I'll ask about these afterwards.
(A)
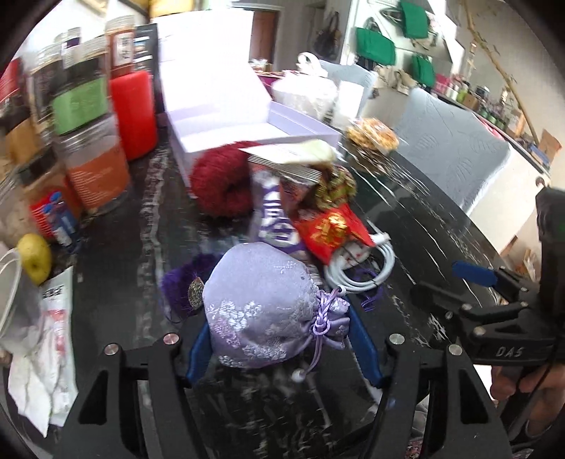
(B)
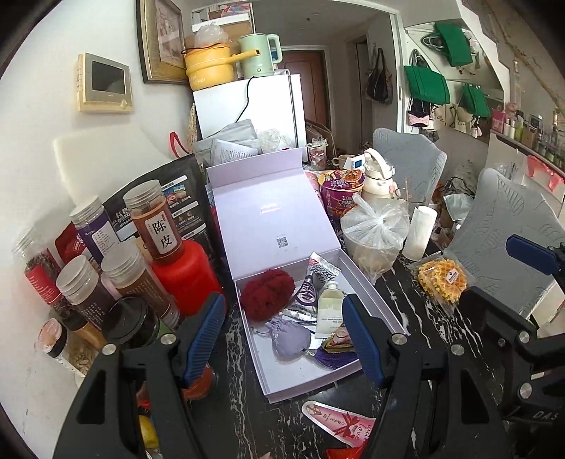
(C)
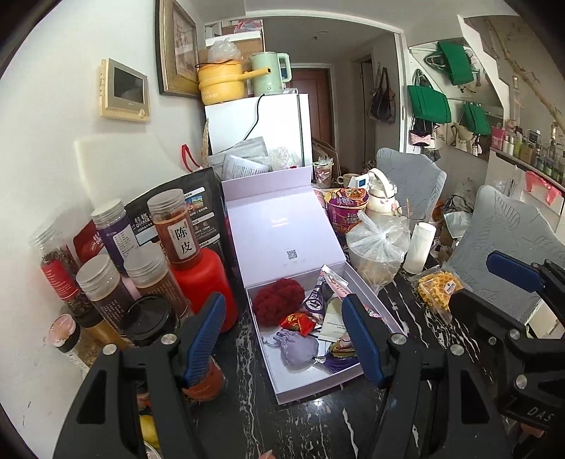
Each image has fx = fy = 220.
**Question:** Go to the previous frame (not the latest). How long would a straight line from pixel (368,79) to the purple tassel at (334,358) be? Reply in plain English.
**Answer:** They're about 2467 mm apart.

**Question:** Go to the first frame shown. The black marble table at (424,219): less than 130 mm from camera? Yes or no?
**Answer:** No.

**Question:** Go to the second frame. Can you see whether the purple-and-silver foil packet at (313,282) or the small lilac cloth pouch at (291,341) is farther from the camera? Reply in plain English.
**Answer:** That's the purple-and-silver foil packet.

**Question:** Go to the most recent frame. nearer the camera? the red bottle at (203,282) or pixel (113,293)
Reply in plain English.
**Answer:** Pixel (113,293), I think.

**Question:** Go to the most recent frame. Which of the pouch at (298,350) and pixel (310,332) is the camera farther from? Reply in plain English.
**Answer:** Pixel (310,332) is the more distant one.

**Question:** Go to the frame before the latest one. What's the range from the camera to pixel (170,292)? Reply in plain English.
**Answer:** Pixel (170,292) sits about 290 mm away.

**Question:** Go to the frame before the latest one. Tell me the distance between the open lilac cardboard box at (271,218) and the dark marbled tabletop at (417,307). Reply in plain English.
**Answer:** Best guess: 349 mm.

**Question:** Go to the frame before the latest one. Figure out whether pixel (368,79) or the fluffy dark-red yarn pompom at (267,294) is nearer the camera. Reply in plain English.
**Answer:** The fluffy dark-red yarn pompom at (267,294) is closest.

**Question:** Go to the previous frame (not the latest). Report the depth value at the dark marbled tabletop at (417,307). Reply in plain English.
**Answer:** The dark marbled tabletop at (417,307) sits about 346 mm away.

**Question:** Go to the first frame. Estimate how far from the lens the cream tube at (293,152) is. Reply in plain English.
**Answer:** About 182 mm.

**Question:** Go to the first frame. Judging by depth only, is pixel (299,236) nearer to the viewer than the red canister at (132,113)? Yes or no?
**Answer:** Yes.

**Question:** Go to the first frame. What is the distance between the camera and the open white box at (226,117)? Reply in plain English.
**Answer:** Around 380 mm.

